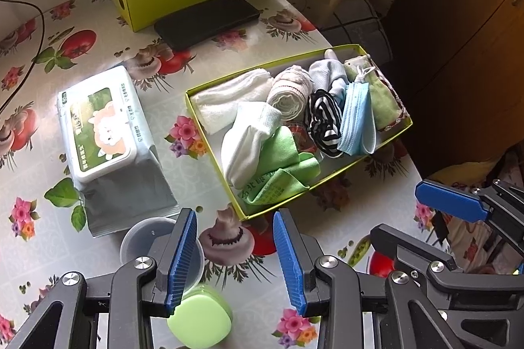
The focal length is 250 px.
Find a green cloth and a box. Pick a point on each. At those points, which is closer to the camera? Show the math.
Green cloth: at (284, 172), depth ≈ 23.3 cm
Box: at (331, 167), depth ≈ 26.4 cm
Compare the depths: 23.3 < 26.4
Closer: green cloth
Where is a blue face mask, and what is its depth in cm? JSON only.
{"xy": [357, 132], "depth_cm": 24.5}
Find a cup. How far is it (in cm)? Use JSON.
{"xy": [137, 243], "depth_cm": 18.2}
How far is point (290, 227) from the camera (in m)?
0.10
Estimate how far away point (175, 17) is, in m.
0.34
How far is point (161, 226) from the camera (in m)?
0.19
